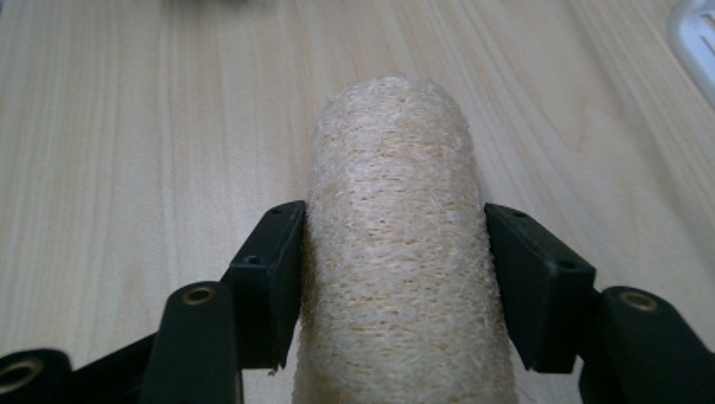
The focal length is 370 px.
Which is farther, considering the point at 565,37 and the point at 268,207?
the point at 565,37

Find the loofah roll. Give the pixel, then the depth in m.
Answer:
[397,244], 0.064 m

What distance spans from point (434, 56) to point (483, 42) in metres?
0.023

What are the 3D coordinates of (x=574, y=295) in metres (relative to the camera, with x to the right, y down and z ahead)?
(0.038, 0.017, 0.065)

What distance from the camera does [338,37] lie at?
16.5 cm

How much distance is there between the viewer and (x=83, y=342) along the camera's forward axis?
0.393 feet

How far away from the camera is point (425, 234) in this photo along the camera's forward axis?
0.066 metres

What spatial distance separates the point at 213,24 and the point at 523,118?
0.480ft

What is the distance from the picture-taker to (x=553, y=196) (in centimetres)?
13.1

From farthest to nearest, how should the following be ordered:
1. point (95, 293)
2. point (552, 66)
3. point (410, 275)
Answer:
1. point (552, 66)
2. point (95, 293)
3. point (410, 275)

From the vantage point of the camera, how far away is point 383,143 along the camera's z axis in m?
0.073

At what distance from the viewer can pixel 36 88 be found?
6.47 inches

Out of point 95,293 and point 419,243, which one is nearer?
point 419,243

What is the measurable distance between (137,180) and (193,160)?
0.074 feet

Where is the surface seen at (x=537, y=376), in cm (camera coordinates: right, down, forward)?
(4.5, 4.4, 9.2)

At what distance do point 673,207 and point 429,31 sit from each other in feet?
0.383

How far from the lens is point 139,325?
0.121 meters

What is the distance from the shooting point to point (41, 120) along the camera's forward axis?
0.515 feet
